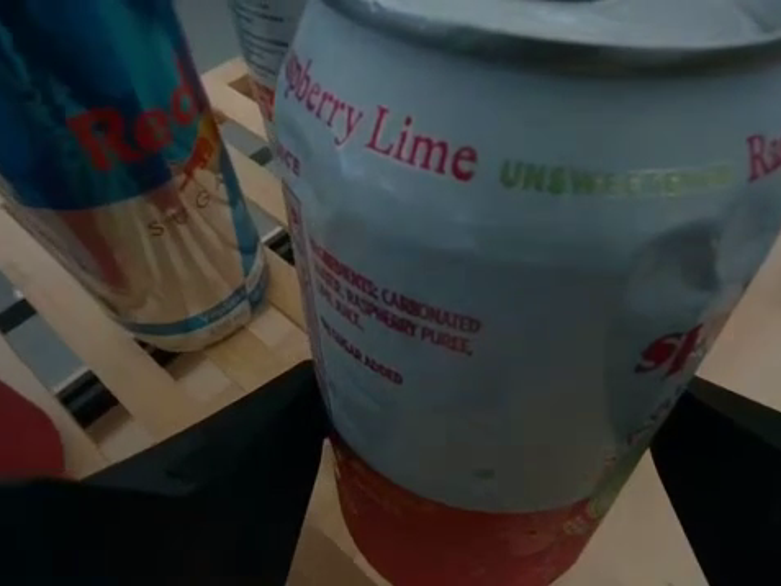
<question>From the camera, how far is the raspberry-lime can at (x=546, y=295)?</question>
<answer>5.1 centimeters.</answer>
